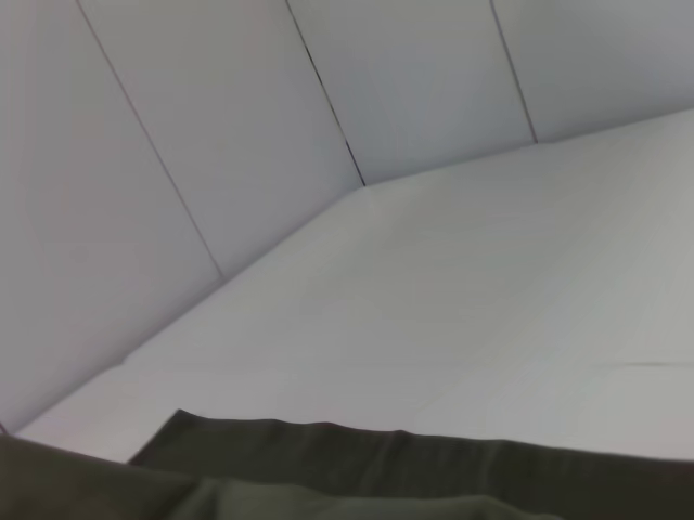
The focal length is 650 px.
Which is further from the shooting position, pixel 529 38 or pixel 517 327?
pixel 529 38

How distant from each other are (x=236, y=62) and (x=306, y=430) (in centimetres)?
76.2

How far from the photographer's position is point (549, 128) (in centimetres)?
100.5

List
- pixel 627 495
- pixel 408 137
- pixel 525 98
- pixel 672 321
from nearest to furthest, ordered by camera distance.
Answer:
pixel 627 495 → pixel 672 321 → pixel 525 98 → pixel 408 137

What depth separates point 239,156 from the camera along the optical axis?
1.10m

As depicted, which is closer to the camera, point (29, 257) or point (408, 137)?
point (29, 257)

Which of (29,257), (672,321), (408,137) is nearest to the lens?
(672,321)

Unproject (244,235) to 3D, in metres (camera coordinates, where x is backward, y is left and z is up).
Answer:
(-1.101, 0.182, 0.045)

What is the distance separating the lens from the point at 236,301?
94.2 centimetres

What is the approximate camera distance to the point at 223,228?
1.07 meters

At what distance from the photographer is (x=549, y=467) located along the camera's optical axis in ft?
1.23

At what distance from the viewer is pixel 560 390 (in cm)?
44.0

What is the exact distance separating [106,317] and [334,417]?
1.695ft

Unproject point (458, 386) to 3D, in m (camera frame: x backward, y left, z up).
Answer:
(-0.496, -0.079, -0.093)

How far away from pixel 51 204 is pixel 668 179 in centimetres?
75.4

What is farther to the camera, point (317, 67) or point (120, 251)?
point (317, 67)

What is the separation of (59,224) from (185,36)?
36.7 cm

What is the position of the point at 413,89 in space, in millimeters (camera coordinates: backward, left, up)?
(-1107, -102, 291)

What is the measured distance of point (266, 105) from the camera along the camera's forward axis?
1144 mm

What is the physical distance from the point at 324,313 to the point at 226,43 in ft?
1.87

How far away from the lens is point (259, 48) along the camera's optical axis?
44.88 inches

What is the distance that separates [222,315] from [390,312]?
323 millimetres

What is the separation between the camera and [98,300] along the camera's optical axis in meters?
0.92
